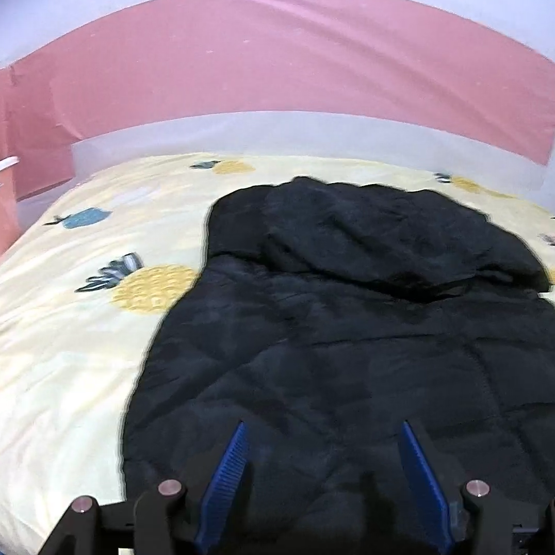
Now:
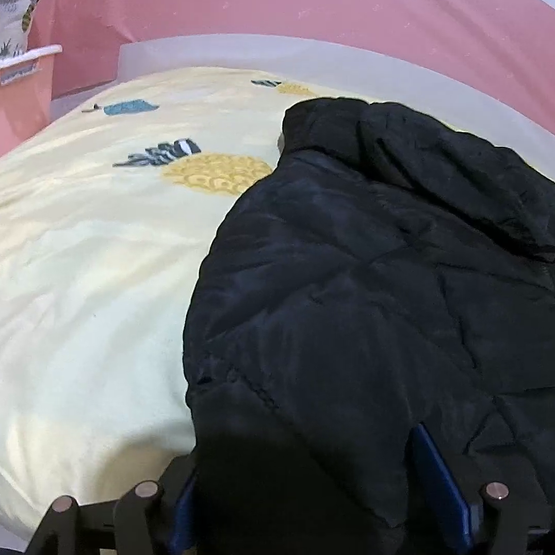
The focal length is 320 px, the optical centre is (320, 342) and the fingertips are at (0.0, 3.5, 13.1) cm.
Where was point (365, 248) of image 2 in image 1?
[244, 352]
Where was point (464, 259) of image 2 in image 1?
[337, 333]
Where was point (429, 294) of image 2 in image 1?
[297, 377]
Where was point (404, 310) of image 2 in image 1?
[270, 397]
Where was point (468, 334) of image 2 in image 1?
[331, 402]
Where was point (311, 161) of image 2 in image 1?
[219, 268]
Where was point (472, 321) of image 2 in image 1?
[337, 389]
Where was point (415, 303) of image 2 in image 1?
[283, 388]
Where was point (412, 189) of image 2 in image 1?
[307, 270]
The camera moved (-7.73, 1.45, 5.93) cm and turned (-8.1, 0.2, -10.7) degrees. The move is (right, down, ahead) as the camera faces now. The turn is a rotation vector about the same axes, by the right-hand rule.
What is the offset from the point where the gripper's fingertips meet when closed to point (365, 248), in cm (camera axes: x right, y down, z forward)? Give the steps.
In image 1: (244, 352)
Lens distortion: small
Corrected for the turn = (244, 352) rotated by (8.1, -0.2, 10.7) degrees = (246, 292)
Disparity in x = 246 - 365 = -119 px
Pixels from centre = 246 - 320 = -74 px
Depth = (focal length · move right - pixels from centre · move ahead) / disparity = (320 · (-7.73) - (-74) · 5.93) / (-119) = (-2473.6 - (-438.82)) / (-119) = -2034.78 / (-119) = 17.1 cm
Right of the camera ≈ 2.5 cm
Down from the camera ≈ -5.2 cm
Offset = (right, down, depth) - fingertips = (2.5, -5.2, 17.1) - (0.0, 3.5, 13.1) = (2.5, -8.7, 4.0) cm
Would the fingertips close on that exact spot? no
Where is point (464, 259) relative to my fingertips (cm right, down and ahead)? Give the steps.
In image 1: (337, 333)
Lens distortion: too large to triangulate
Depth by eye ≈ 19.3 cm
Right of the camera ≈ 9.6 cm
Down from the camera ≈ -5.6 cm
Offset = (right, down, depth) - fingertips = (9.6, -5.6, 19.3) - (0.0, 3.5, 13.1) = (9.6, -9.1, 6.2) cm
Would the fingertips close on that exact spot? no
